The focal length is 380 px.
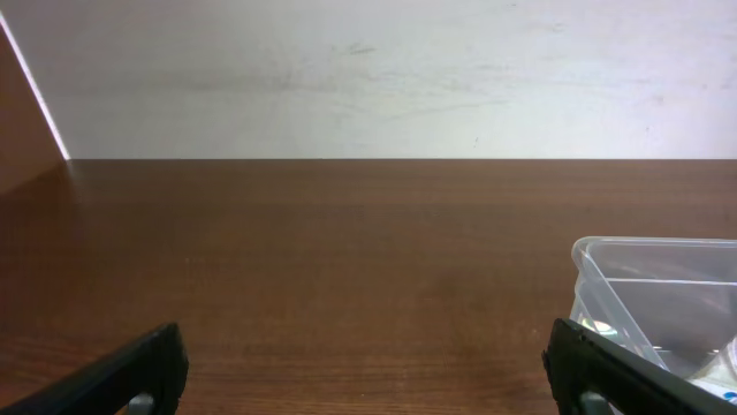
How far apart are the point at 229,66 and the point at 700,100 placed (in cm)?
71.9

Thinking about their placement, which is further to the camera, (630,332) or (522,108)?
(522,108)

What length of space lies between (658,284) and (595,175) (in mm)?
353

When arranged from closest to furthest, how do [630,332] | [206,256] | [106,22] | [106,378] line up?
1. [106,378]
2. [630,332]
3. [206,256]
4. [106,22]

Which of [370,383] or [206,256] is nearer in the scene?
[370,383]

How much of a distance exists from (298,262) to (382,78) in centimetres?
32.3

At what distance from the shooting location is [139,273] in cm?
37.9

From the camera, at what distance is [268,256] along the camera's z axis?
0.401 meters

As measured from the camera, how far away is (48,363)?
28.7 centimetres

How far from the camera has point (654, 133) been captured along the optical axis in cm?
59.0

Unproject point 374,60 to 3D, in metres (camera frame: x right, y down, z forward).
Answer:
(0.007, -0.220, 0.556)

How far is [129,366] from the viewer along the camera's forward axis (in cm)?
7.3

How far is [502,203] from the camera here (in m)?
0.493

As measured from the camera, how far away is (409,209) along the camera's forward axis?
0.485 meters

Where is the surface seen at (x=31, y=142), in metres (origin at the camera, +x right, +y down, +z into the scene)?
(-0.531, -0.103, 0.581)

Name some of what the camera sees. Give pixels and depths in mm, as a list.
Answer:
- container (645,278): 254 mm

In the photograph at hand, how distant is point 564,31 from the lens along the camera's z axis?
1.723 feet

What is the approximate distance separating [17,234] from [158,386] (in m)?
0.522
